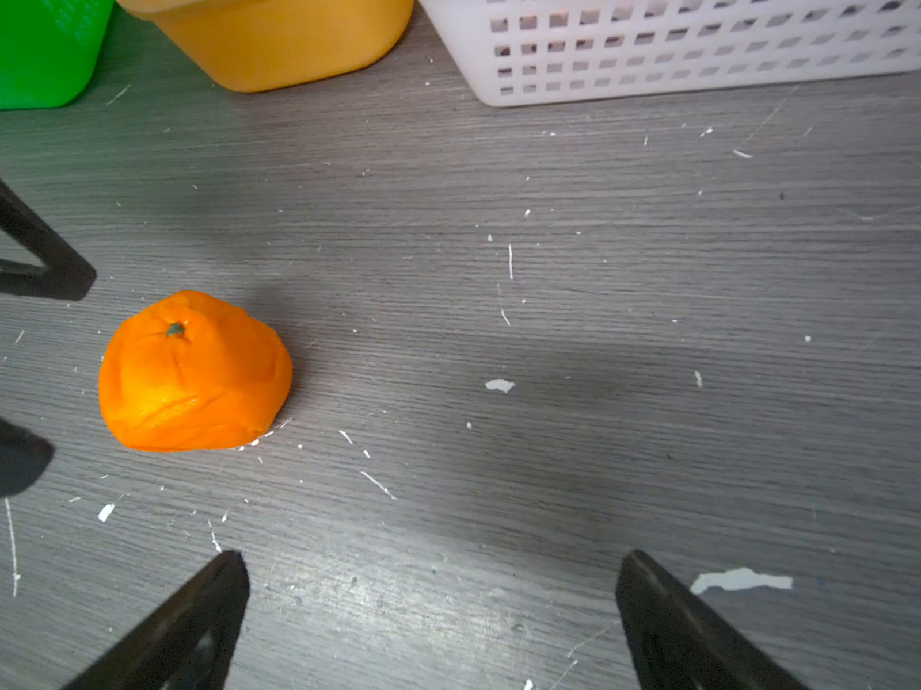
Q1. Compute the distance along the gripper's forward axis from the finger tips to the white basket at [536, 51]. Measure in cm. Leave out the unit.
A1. 12.2

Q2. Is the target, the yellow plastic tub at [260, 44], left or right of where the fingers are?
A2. left

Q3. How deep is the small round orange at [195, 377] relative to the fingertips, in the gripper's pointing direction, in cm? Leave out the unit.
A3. 6.3

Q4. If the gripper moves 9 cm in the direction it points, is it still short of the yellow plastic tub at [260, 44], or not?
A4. Yes

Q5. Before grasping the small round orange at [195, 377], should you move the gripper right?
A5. No

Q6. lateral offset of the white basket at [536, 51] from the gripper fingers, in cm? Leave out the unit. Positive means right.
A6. 3.7

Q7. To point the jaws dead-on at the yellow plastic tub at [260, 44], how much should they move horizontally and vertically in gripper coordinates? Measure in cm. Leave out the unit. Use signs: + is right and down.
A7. -9.4, -13.0

